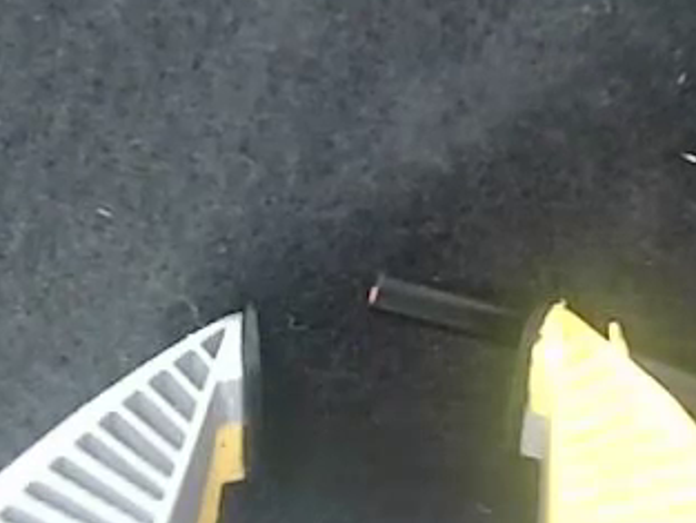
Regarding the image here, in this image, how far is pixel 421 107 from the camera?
108 millimetres

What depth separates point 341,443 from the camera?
120 mm

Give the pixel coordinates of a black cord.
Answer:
(430, 308)

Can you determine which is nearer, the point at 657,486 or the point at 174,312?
the point at 657,486

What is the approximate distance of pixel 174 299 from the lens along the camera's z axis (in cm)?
11.6

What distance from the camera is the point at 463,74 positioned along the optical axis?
0.107 meters

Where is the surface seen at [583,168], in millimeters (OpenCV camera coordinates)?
(26, -10, 110)

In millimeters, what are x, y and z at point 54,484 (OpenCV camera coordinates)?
(-26, 20, 92)

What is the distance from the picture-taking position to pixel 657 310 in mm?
115

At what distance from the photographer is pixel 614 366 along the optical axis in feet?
0.347

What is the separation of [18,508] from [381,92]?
54 millimetres

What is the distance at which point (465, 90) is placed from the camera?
10.7 centimetres

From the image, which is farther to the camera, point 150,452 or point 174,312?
point 174,312

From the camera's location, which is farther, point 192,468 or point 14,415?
point 14,415

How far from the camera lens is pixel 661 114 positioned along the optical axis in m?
0.108

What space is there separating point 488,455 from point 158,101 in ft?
0.182

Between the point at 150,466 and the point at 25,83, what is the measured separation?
43 millimetres
